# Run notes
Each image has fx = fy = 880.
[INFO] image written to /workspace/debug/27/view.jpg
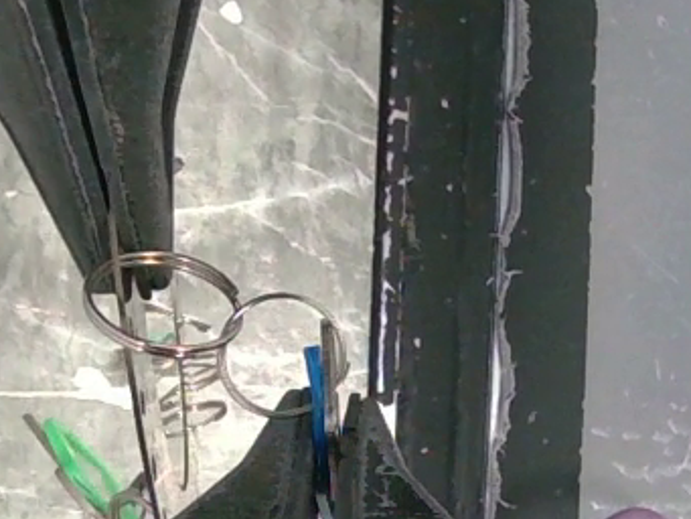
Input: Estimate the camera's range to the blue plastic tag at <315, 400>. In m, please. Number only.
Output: 0.128
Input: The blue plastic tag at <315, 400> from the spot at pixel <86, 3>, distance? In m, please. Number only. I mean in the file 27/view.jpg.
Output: 0.062
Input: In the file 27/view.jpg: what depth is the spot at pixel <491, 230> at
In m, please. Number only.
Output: 0.442
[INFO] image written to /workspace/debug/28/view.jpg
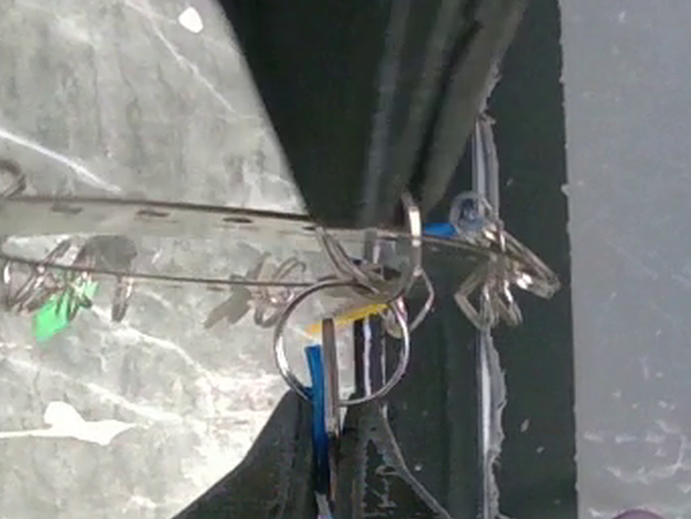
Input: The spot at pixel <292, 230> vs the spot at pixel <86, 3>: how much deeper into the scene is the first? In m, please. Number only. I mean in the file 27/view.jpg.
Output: 0.308
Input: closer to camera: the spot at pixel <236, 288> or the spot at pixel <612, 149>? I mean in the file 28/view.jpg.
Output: spot at pixel <236, 288>
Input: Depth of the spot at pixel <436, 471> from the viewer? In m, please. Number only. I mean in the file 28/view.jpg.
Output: 0.413
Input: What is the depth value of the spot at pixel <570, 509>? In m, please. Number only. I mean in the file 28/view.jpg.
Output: 0.439
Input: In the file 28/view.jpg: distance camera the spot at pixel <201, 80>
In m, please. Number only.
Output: 0.384
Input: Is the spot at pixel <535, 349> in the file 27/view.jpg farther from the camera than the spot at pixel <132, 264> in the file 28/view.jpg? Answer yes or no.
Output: yes
